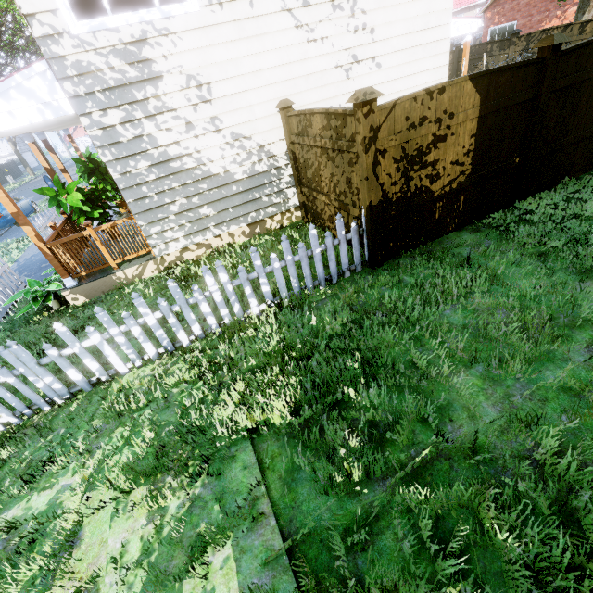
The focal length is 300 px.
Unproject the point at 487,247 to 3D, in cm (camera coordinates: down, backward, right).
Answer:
(-80, -487, 314)

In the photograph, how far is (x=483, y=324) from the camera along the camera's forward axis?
11.8 ft

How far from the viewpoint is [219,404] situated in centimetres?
339

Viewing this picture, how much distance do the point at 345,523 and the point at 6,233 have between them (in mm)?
19923

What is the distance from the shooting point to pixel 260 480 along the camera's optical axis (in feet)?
8.85

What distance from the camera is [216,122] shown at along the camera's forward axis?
5.80 m

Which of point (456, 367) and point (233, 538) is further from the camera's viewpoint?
point (456, 367)

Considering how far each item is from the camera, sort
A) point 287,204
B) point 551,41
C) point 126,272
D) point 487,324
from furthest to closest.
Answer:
1. point 287,204
2. point 126,272
3. point 551,41
4. point 487,324

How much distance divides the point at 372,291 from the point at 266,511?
10.4 feet

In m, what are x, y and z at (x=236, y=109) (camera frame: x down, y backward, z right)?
(-3.68, -5.84, -1.18)

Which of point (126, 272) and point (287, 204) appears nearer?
point (126, 272)

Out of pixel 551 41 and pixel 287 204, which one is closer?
pixel 551 41

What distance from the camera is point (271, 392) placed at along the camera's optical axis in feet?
10.7

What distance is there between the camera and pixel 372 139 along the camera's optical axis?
3924mm

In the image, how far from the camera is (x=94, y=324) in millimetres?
5496

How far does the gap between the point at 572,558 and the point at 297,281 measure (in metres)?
3.82

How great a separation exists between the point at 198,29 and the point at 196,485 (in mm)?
6774

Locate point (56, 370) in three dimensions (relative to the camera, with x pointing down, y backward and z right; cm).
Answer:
(114, -457, -369)

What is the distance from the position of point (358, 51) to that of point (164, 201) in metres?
5.11

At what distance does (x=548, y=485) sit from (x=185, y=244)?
22.2ft

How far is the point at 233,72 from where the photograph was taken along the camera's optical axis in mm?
5531

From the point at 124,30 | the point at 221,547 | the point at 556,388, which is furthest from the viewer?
the point at 124,30

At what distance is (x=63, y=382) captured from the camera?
4.38m
